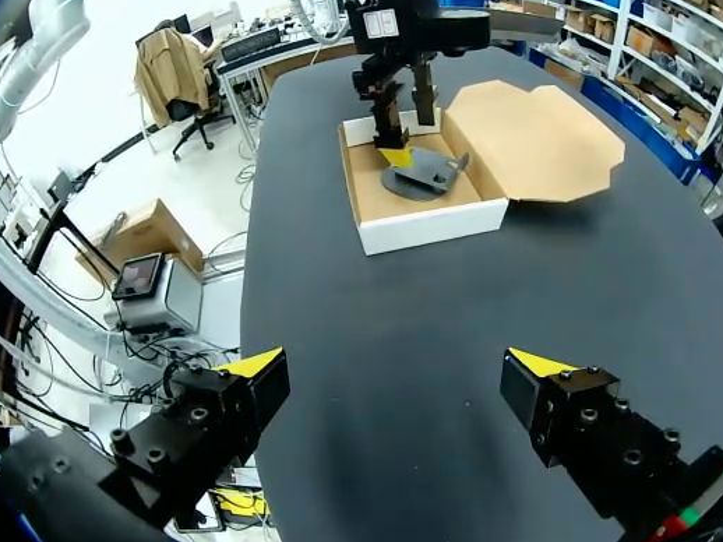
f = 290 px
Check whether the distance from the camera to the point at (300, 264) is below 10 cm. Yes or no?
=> No
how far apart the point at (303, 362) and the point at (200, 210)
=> roughly 174.0 cm
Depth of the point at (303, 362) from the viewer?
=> 23.3 cm, roughly.
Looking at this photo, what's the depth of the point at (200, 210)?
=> Around 161.3 cm.
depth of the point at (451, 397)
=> That's 19.8 cm.
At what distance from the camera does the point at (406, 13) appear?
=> It's roughly 16.2 cm from the lens.
